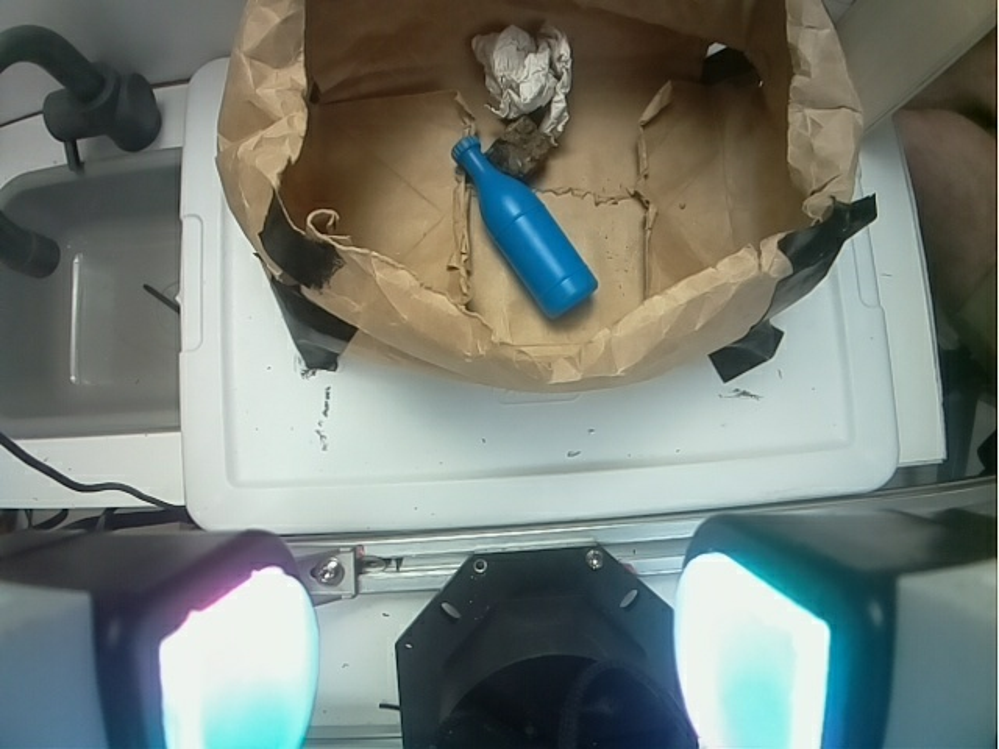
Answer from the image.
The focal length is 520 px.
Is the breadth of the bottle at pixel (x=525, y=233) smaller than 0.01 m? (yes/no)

No

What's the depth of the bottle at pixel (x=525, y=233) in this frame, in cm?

Approximately 28.8 cm

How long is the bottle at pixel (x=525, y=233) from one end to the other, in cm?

Approximately 11.7 cm

